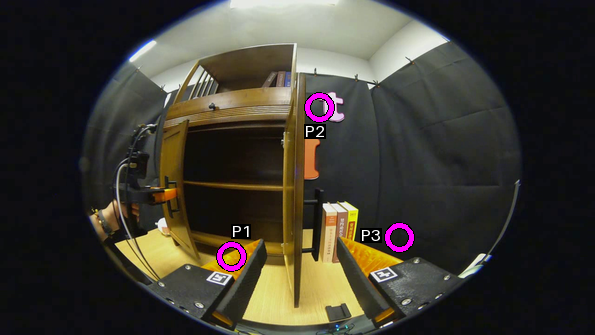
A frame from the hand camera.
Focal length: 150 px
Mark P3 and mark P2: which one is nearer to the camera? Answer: mark P3
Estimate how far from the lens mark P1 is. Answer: 0.100 m
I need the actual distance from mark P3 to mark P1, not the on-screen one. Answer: 1.123 m
